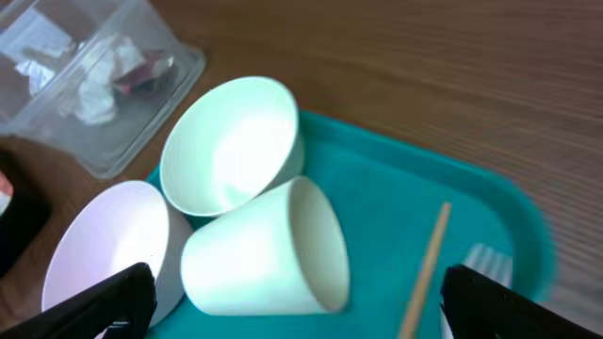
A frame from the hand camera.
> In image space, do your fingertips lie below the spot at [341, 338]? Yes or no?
no
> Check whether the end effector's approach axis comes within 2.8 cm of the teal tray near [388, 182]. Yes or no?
no
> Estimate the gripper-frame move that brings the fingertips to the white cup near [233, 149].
left: 5.9 cm, down: 2.6 cm and forward: 18.0 cm
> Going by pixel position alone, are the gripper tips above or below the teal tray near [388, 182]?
below
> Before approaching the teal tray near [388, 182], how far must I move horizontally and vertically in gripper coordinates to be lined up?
right: 6.3 cm and down: 2.8 cm
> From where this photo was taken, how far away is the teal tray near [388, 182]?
21.8 cm
